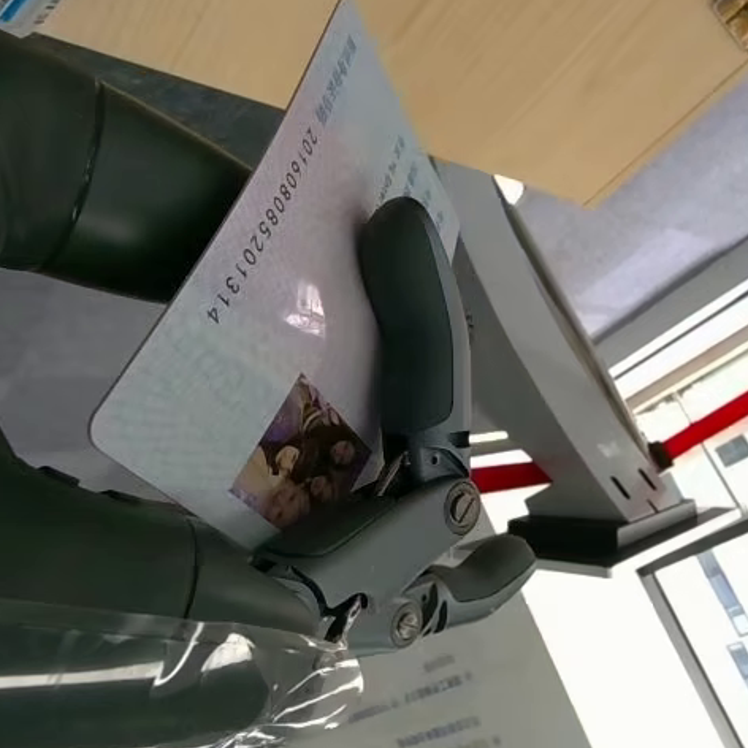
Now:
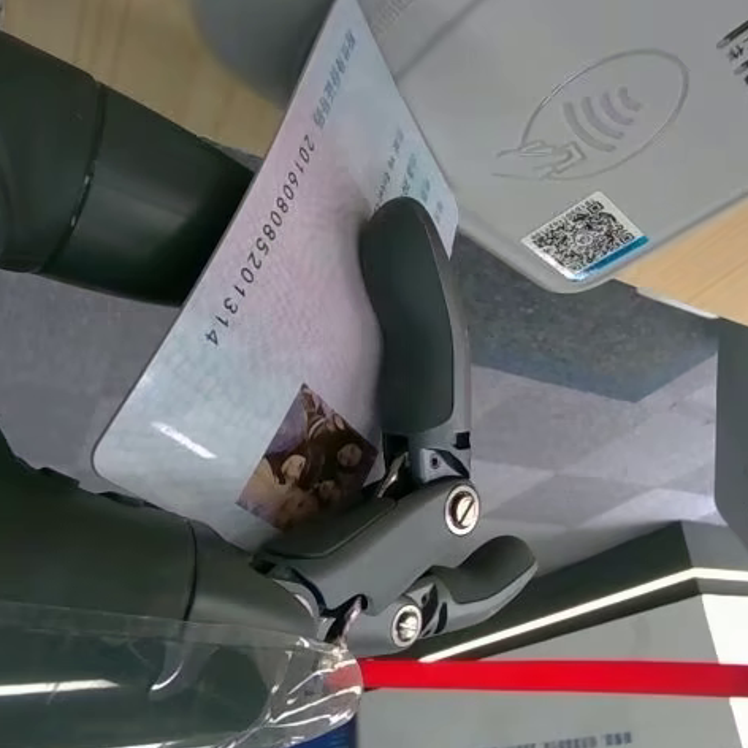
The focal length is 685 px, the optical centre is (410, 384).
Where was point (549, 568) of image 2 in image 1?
hidden
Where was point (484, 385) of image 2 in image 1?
hidden
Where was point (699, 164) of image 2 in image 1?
out of view
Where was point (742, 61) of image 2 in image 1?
out of view
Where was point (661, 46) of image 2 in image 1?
out of view
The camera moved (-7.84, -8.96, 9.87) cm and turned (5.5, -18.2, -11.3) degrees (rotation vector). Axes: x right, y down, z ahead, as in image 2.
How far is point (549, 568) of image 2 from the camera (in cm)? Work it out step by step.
Same point in image 1: hidden, so can't triangulate
Depth ≈ 349.1 cm
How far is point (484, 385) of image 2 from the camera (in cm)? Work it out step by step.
Same point in image 1: hidden, so can't triangulate
Depth ≈ 178.0 cm
